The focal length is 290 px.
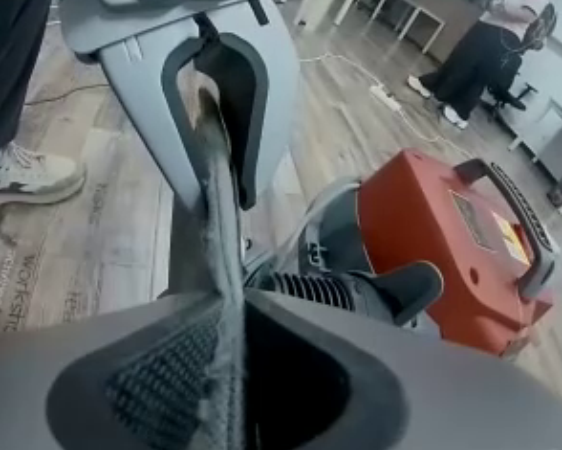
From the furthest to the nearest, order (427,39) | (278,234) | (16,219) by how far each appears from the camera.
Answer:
1. (427,39)
2. (278,234)
3. (16,219)

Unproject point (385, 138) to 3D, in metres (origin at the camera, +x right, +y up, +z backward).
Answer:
(0.554, 0.429, -1.441)

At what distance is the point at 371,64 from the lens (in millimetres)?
2307

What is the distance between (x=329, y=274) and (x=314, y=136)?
0.983 meters

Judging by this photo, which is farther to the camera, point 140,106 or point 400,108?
point 400,108

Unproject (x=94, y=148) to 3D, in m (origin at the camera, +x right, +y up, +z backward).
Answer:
(-0.452, 0.169, -0.595)

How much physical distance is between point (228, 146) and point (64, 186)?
19.98 inches

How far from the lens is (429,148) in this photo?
168.4 cm

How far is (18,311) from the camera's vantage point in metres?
0.375

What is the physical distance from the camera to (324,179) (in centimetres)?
99.1

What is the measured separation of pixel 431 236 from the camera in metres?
0.217

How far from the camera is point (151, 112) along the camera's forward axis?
12.2 cm

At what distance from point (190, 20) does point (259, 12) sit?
3.9 centimetres

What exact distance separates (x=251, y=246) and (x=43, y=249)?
40.1cm

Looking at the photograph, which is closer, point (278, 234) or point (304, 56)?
point (278, 234)

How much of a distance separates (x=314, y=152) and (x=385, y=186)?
0.826 m

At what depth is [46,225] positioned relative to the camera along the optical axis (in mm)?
464

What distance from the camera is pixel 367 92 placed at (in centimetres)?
176.2

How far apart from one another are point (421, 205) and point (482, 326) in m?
0.105

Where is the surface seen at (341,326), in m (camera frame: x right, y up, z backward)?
(0.019, -0.033, -0.094)

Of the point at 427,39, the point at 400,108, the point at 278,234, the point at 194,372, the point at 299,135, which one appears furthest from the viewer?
the point at 427,39

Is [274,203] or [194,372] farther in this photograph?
[274,203]

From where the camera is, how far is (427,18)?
4.141 metres
